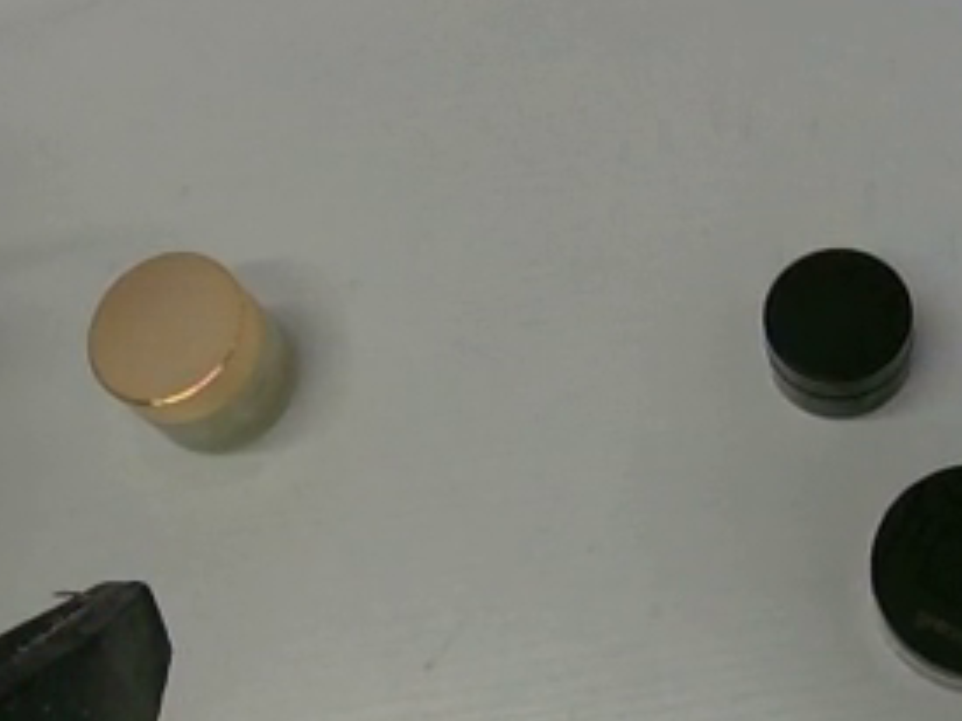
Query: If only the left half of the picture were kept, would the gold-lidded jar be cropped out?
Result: No.
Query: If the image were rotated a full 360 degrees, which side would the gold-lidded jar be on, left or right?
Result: Left.
